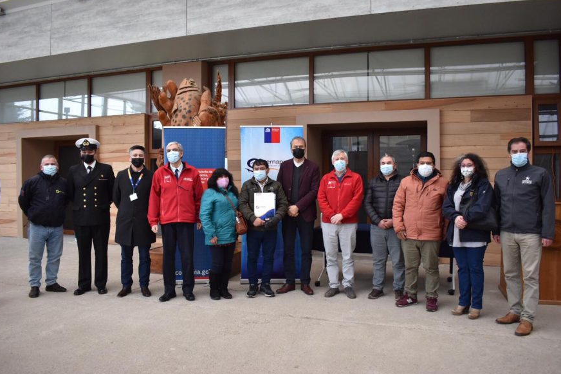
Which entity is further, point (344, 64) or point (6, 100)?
point (6, 100)

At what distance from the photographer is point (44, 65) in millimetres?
8884

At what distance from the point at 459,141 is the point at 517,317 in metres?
3.43

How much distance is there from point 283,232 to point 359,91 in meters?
3.42

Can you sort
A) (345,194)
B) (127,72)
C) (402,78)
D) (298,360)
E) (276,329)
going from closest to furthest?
(298,360) < (276,329) < (345,194) < (402,78) < (127,72)

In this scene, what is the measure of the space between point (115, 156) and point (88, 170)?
12.8 ft

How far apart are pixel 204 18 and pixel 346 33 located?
7.49ft

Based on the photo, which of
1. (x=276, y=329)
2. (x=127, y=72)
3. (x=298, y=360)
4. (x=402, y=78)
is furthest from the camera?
(x=127, y=72)

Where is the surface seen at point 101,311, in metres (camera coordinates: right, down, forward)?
(-1.83, 1.27, 4.46)

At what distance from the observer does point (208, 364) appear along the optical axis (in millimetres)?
3165

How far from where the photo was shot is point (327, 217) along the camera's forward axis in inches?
201

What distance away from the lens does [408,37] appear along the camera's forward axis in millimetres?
7027

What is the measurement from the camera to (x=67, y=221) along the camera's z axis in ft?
34.8

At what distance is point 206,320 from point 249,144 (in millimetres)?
2489

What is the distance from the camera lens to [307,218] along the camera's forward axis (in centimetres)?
515

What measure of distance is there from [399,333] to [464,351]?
22.3 inches

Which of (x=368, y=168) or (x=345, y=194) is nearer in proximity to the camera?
(x=345, y=194)

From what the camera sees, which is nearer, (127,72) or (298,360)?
(298,360)

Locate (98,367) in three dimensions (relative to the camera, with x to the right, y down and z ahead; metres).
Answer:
(-1.31, 1.29, 3.14)

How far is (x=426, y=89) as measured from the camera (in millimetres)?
7166

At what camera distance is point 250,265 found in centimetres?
509

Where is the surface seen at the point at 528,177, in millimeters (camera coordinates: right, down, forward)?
(2228, -81, 3939)

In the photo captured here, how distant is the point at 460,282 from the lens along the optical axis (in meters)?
4.38
